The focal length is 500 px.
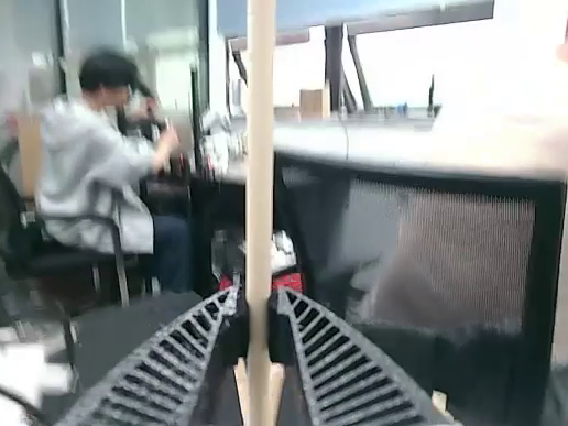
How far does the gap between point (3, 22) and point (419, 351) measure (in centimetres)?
361.5

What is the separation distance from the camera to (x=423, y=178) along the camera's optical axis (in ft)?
2.182

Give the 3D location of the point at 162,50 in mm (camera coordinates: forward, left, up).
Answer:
(3424, 829, 1111)

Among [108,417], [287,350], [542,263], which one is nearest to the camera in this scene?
[108,417]

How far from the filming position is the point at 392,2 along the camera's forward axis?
2.525 metres

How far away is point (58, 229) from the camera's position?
1.801 meters

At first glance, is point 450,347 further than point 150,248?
No

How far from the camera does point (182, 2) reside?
331.4 centimetres

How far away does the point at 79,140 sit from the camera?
171.9 cm

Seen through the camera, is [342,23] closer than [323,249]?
No

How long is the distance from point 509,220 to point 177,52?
314.8cm

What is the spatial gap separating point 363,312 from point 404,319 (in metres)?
0.071

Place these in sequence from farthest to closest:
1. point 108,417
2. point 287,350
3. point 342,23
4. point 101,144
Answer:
1. point 342,23
2. point 101,144
3. point 287,350
4. point 108,417

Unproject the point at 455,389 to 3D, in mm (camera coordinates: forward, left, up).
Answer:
(714, -243, -250)

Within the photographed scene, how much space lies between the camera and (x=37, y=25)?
3.384 meters

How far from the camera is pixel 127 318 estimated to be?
704mm

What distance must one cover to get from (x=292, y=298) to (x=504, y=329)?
62.8 cm

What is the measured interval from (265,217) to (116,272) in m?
1.819

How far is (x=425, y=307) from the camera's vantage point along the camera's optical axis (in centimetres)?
71.5

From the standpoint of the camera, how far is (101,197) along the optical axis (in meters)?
1.791

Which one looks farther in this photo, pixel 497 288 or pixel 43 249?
pixel 43 249

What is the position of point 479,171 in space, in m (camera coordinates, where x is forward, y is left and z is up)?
(0.616, -0.240, 0.051)

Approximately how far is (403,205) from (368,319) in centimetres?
19.7
